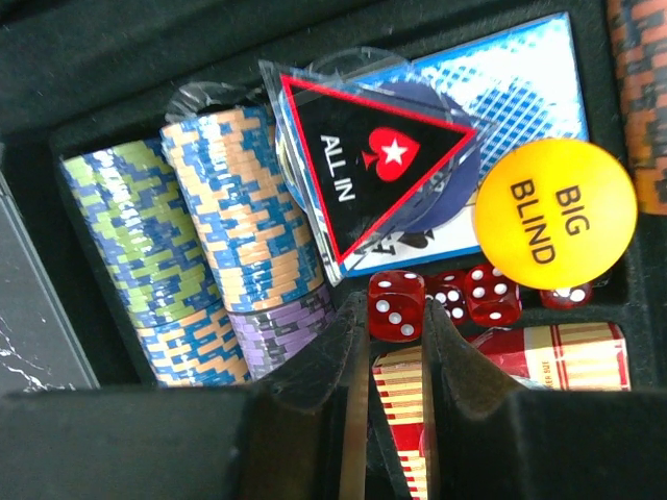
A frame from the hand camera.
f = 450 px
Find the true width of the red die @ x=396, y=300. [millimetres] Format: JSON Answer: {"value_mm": 17}
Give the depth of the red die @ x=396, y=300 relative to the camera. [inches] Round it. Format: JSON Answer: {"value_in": 5}
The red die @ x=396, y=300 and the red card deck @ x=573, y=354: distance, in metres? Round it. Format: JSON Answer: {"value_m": 0.06}
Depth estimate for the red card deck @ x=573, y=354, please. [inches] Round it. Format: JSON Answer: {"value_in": 6}
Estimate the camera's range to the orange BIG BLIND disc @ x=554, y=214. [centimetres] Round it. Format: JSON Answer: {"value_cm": 14}
